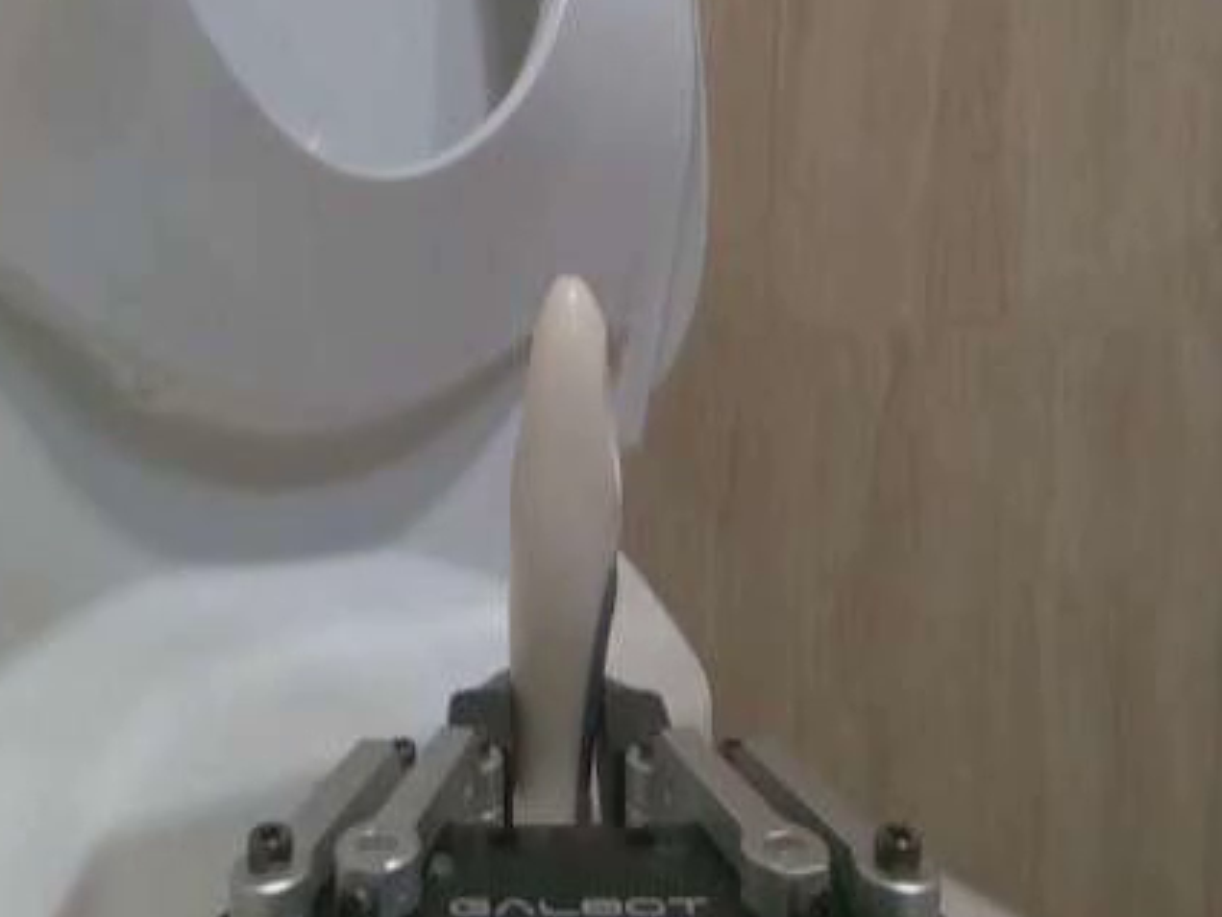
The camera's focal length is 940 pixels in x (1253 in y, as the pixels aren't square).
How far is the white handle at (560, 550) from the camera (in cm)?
19.3
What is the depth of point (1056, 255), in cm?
61.1
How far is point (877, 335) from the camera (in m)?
0.696
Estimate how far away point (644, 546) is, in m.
0.839
